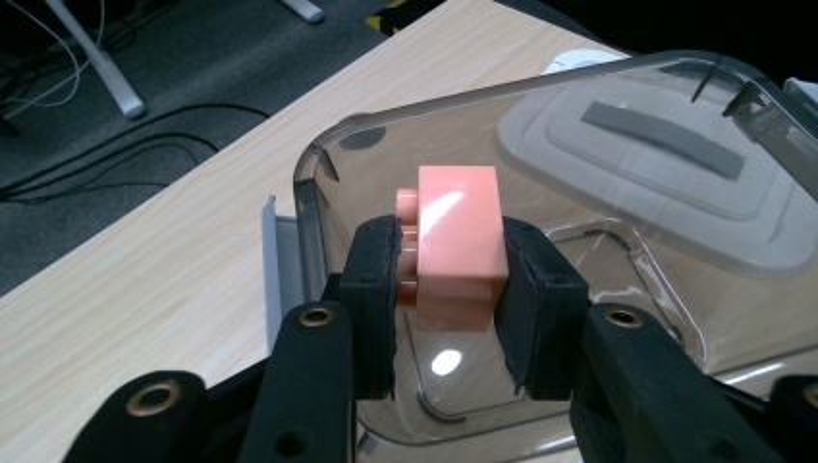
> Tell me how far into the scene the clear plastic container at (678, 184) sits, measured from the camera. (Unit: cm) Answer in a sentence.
Its depth is about 32.0 centimeters.
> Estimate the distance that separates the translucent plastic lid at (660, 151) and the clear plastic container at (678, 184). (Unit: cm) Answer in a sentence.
The distance is about 3.4 centimeters.
